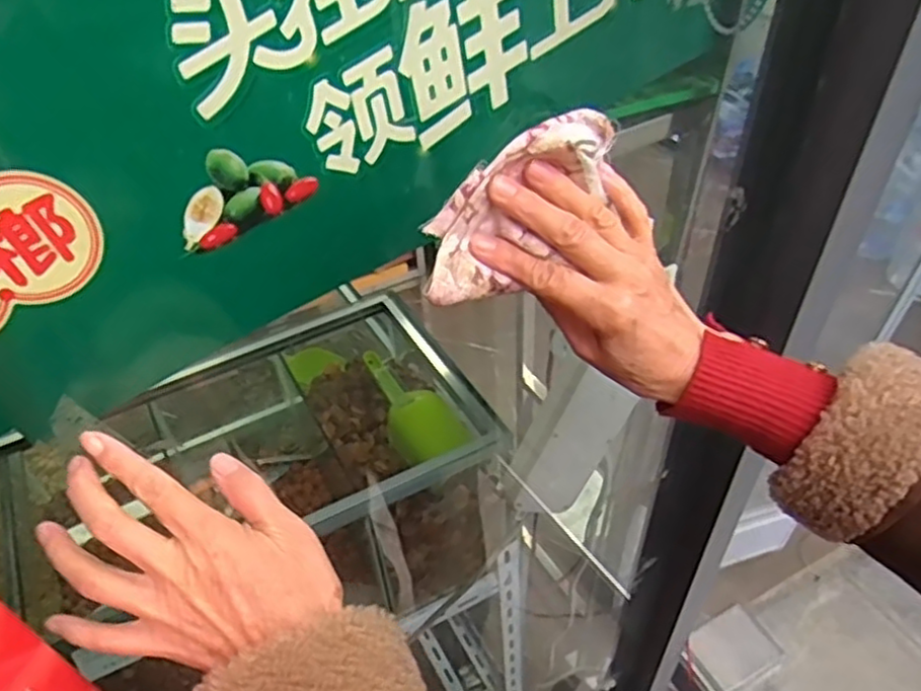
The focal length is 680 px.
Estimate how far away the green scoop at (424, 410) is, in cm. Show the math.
Edge pixels: (367, 351), (445, 454)
Actual size ≈ 15.0 cm
Size in pixels = √((445 - 367)² + (454 - 351)²) = 129 px
Depth = focal length · actual size / size in pixels = 680 · 15.0 / 129 = 79.1 cm
